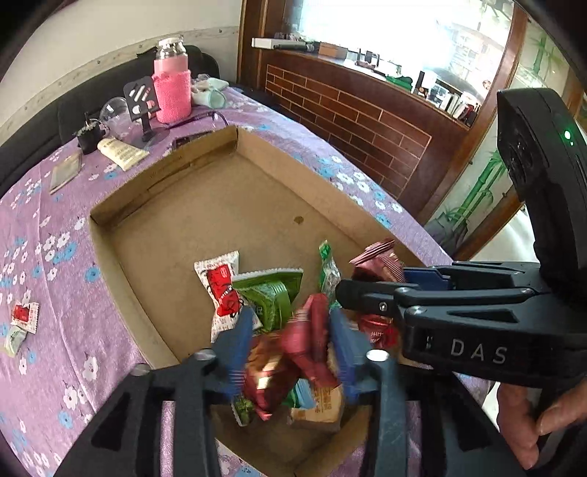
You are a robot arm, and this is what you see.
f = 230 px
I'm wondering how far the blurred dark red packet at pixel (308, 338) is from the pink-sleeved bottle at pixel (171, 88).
0.461 meters
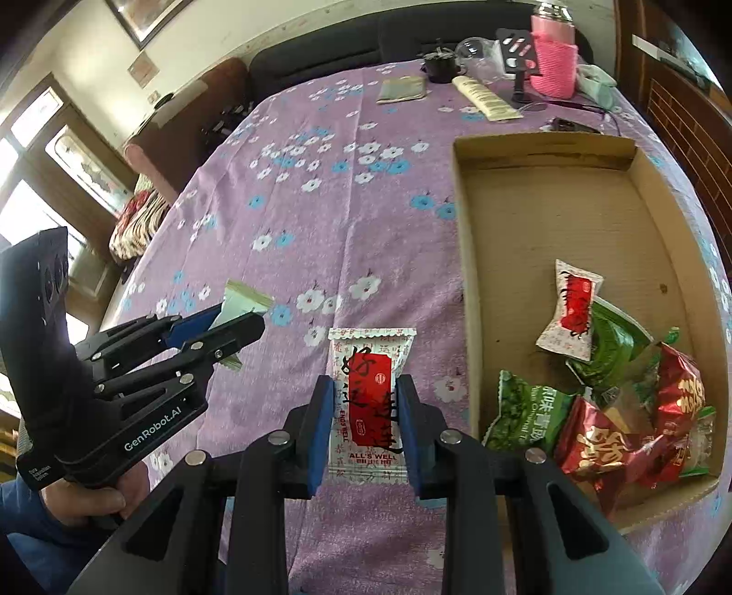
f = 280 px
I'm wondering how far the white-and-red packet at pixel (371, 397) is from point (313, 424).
0.035 meters
